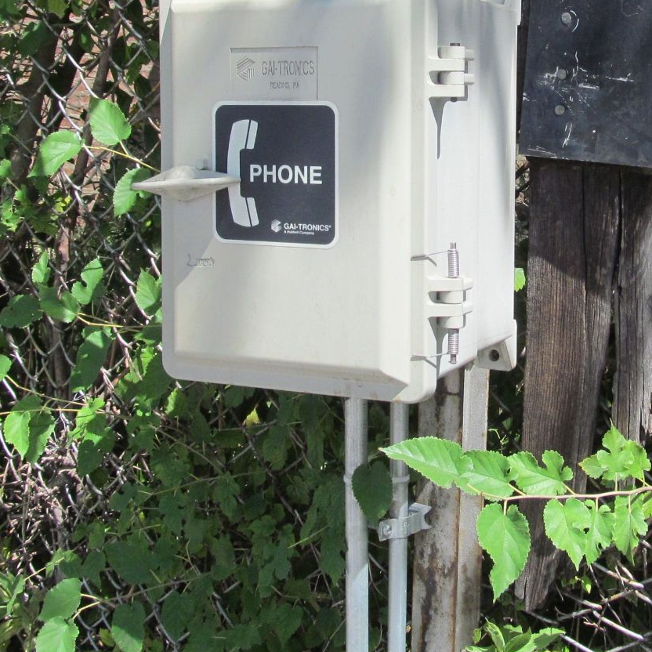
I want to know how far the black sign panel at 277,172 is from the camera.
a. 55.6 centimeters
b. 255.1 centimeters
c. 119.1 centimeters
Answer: c
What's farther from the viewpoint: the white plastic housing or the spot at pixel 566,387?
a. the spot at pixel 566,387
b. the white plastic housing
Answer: a
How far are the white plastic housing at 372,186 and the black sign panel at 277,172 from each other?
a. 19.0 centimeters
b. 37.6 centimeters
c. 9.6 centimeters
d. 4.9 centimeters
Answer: c
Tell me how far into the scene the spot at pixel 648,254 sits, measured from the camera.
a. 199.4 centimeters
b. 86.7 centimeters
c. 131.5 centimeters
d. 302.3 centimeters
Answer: c
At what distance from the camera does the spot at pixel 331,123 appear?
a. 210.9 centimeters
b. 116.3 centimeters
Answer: b
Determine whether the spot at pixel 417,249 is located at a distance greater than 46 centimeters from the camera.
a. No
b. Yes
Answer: b
